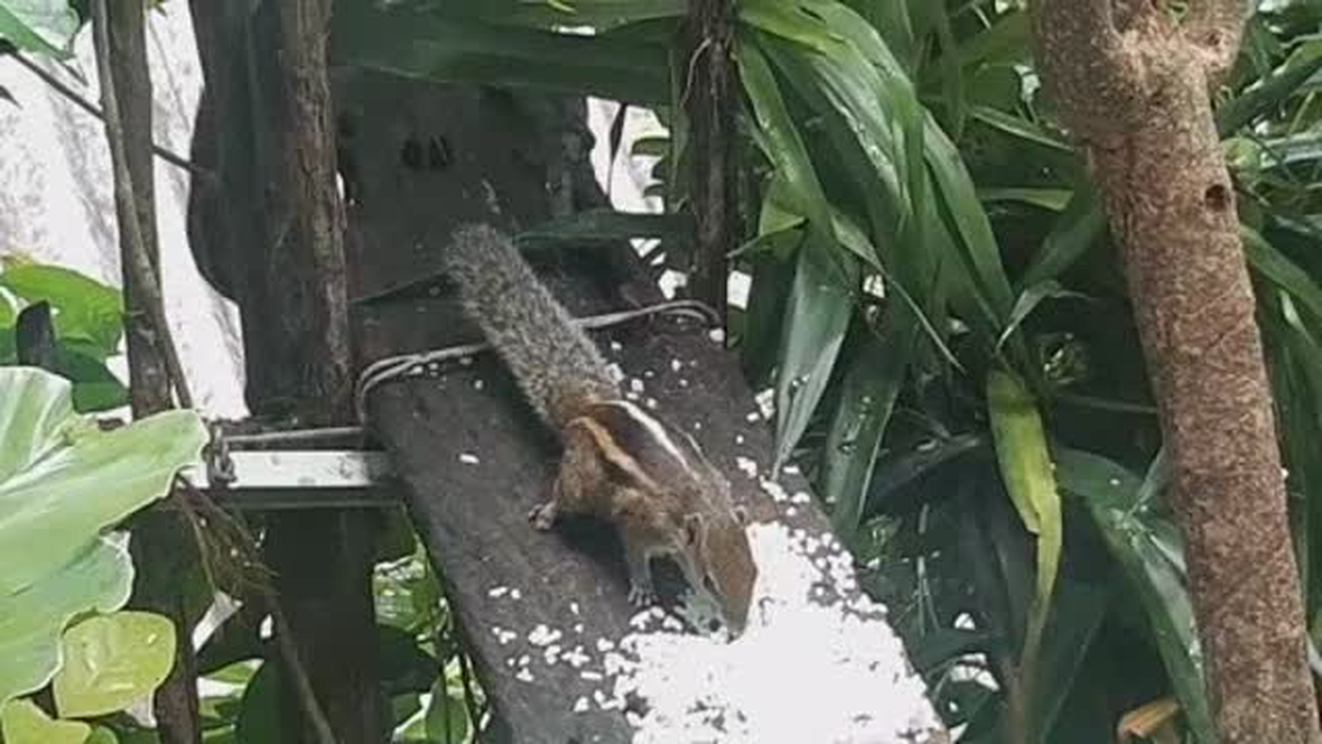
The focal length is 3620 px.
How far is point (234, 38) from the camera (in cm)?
213.4
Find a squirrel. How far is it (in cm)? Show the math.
Location: (604, 432)
Opposite edges: (455, 230), (744, 627)
Size in the image = sqrt((744 - 455)**2 + (627 - 230)**2) = 491 px
Real size ~ 26.6 cm
Distance from the camera = focal length * real size / size in the image = 3620 * 26.6 / 491 = 196.1 cm
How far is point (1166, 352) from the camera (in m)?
1.682
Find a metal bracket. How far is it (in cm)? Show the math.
Location: (302, 480)
Opposite edges: (180, 474), (395, 482)
Size in the image = sqrt((395 - 180)**2 + (482 - 474)**2) = 215 px
Real size ~ 12.0 cm
Distance from the camera = focal length * real size / size in the image = 3620 * 12.0 / 215 = 202.0 cm
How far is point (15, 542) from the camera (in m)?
1.491
